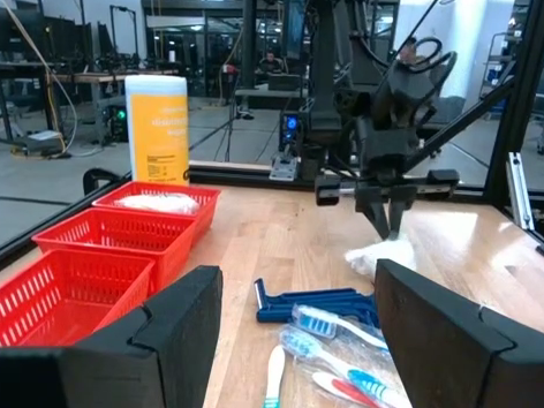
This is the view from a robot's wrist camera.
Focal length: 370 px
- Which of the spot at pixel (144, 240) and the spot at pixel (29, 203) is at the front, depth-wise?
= spot at pixel (144, 240)
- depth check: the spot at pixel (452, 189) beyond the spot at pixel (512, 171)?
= no
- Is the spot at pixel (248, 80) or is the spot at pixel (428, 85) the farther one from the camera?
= spot at pixel (248, 80)
